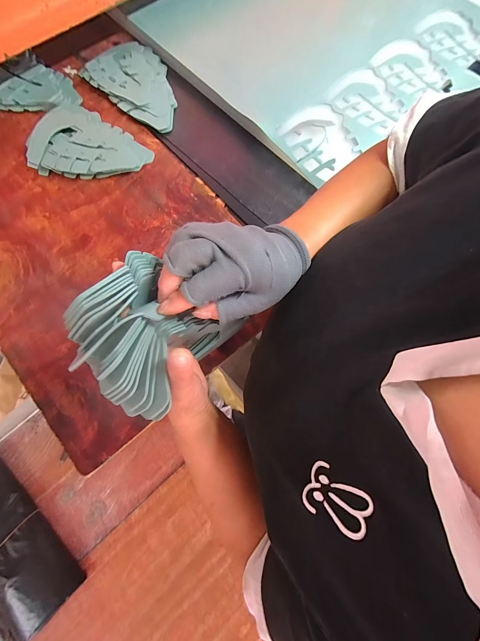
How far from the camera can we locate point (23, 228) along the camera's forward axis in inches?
18.69

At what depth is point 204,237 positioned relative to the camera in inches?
8.14

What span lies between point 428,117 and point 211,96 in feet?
1.46

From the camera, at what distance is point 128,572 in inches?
19.84

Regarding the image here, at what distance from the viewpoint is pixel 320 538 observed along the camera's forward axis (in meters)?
0.16

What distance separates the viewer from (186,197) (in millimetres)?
493

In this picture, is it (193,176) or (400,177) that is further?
(193,176)

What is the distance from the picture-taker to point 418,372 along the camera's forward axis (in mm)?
151

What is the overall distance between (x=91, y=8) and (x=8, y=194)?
36.3 cm

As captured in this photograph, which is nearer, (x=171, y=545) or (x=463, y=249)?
(x=463, y=249)

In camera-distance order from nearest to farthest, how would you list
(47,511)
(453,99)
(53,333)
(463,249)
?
(463,249) < (453,99) < (53,333) < (47,511)

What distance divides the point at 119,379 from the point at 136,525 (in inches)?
19.30

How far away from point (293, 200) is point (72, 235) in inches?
14.94

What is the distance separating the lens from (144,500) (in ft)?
1.79

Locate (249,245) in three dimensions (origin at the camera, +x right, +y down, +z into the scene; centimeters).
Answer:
(0.7, -5.6, 21.0)

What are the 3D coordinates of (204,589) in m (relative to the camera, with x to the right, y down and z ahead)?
(-0.064, 0.481, 0.502)

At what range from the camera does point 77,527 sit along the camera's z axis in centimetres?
53.8

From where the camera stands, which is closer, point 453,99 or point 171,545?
point 453,99

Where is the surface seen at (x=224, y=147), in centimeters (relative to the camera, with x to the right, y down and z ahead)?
(-2.8, -32.1, 52.2)

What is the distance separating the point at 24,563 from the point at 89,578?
0.374 ft

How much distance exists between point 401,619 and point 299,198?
1.628ft

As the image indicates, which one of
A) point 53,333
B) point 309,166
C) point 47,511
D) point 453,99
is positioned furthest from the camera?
point 47,511

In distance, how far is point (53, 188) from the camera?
0.50 metres
